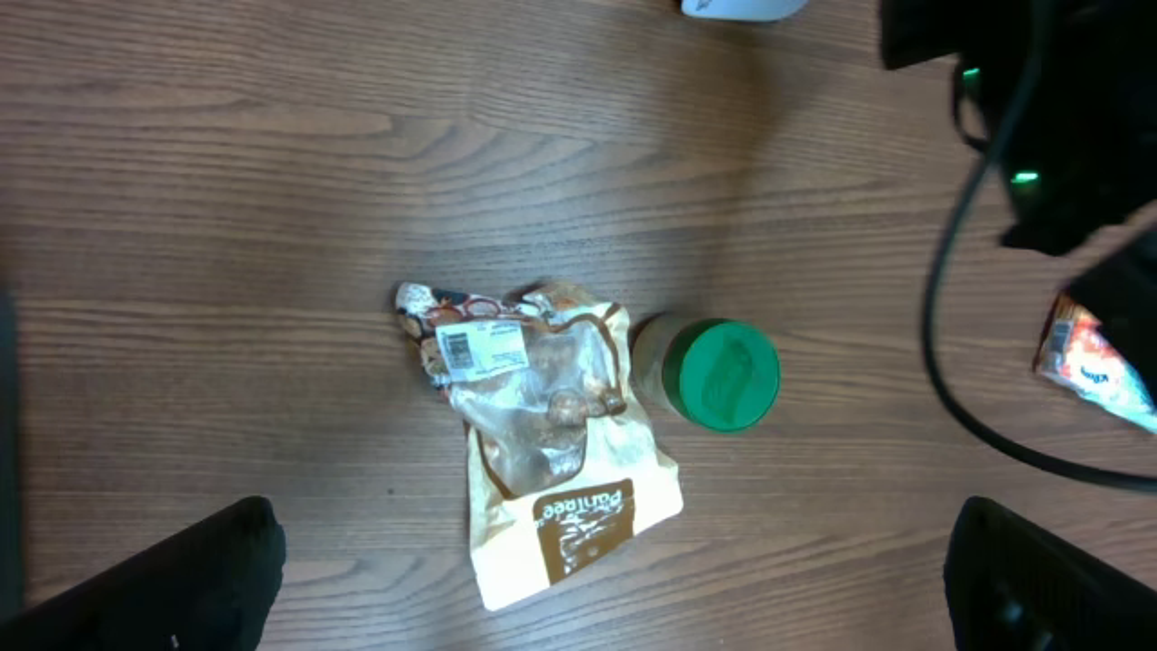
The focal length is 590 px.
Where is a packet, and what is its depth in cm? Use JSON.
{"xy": [572, 476], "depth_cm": 37.0}
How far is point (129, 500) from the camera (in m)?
0.35
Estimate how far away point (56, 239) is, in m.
0.33
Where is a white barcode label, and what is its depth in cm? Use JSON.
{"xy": [483, 346], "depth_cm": 34.6}
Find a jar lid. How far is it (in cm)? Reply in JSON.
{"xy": [720, 364], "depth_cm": 34.1}
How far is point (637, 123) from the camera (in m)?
0.40
